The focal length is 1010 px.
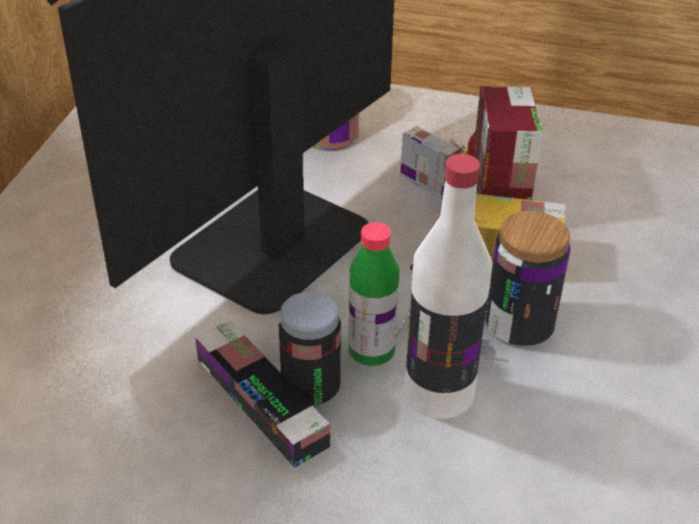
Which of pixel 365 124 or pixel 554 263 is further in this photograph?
pixel 365 124

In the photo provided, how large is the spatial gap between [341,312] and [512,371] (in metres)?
0.213

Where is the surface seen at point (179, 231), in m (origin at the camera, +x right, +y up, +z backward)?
(-0.184, 0.033, -1.100)

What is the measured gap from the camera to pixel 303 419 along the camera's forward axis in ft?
3.318

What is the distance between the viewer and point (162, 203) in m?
1.057

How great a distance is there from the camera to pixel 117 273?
1042mm

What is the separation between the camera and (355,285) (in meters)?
1.056

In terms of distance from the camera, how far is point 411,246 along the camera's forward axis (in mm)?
1280

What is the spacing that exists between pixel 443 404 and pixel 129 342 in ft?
1.193

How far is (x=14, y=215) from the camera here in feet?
4.324

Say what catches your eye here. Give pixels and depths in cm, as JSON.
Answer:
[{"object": "jar", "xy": [311, 345], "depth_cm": 101.0}, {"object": "monitor", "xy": [222, 132], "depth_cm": 109.2}, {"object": "box", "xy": [507, 141], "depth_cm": 121.0}]

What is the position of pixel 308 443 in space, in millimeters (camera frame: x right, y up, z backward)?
(-41, -180, -1002)

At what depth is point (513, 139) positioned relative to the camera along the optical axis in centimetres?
120.8

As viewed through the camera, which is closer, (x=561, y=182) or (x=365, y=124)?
(x=561, y=182)

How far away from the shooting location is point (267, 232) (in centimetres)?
122.2

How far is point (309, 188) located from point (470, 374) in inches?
17.34

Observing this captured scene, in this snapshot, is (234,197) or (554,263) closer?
(554,263)

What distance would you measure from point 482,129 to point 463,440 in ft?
1.372
